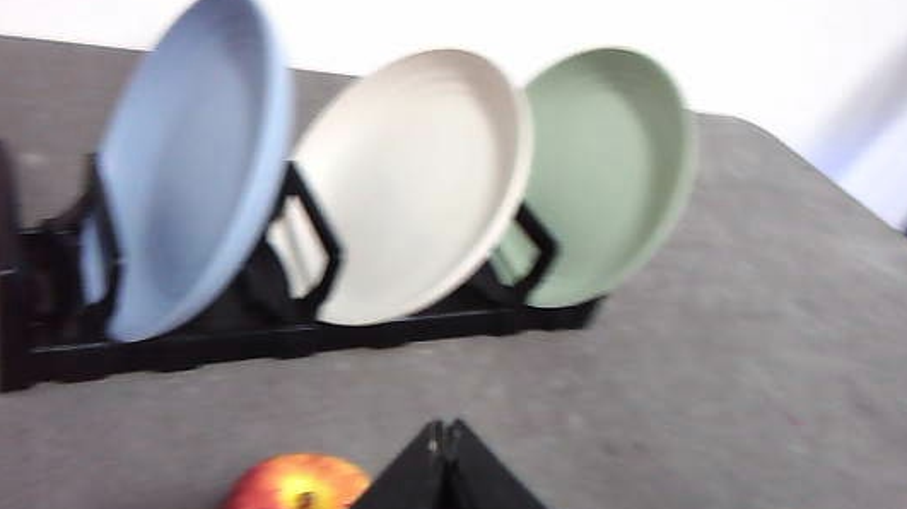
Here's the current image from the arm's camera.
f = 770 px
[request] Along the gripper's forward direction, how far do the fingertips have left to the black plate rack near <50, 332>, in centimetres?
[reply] around 26.9 centimetres
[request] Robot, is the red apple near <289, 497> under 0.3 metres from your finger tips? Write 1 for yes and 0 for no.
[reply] 1
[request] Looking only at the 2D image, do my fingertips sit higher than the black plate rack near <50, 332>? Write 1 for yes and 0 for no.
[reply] 0
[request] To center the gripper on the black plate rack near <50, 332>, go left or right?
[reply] left
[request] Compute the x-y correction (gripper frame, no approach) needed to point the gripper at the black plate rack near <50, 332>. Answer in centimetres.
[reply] left: 21.1 centimetres, down: 9.6 centimetres
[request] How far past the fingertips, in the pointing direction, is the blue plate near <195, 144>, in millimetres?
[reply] around 353 millimetres
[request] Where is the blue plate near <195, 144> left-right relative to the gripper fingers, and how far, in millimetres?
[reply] left: 150 millimetres
